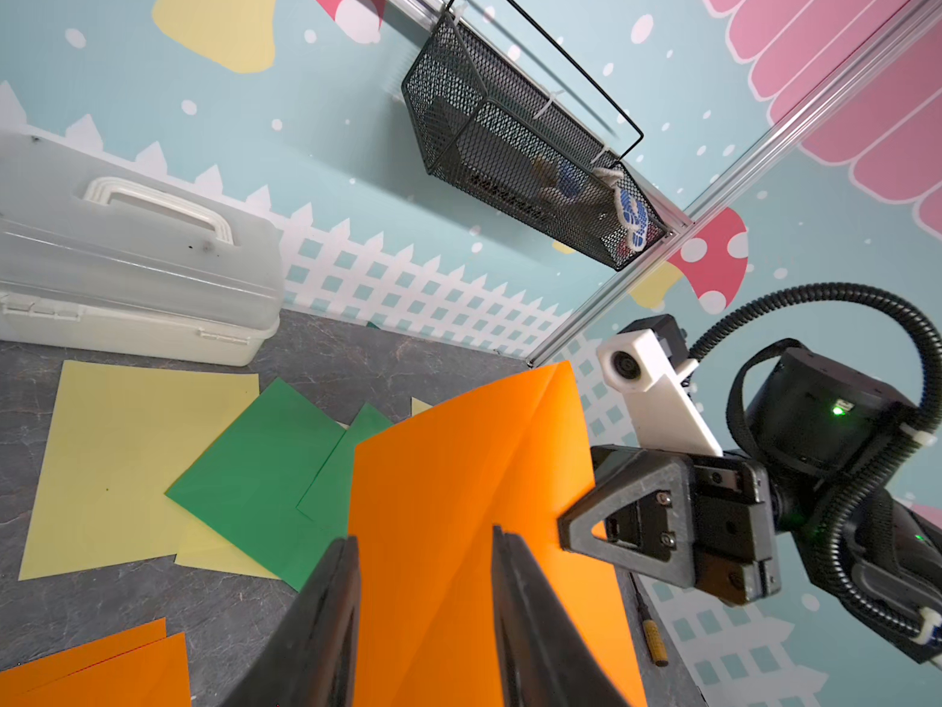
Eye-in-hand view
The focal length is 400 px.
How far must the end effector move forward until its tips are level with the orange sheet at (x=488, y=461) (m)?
Approx. 0.105 m.
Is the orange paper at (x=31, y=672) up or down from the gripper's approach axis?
In the gripper frame, the vertical direction toward the orange paper at (x=31, y=672) is down.
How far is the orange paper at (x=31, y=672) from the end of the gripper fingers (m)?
It measures 0.361 m.
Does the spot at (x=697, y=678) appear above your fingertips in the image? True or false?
False.
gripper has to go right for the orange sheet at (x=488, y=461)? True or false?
True
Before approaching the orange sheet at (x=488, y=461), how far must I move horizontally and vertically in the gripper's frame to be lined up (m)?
Move the gripper 0.037 m right and 0.069 m down.
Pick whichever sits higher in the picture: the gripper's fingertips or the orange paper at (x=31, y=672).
The gripper's fingertips are higher in the picture.
